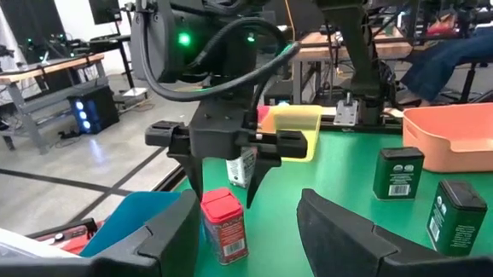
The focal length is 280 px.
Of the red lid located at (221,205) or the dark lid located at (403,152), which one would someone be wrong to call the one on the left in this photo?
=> The dark lid
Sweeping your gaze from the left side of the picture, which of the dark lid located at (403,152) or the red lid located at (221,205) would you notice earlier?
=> The red lid
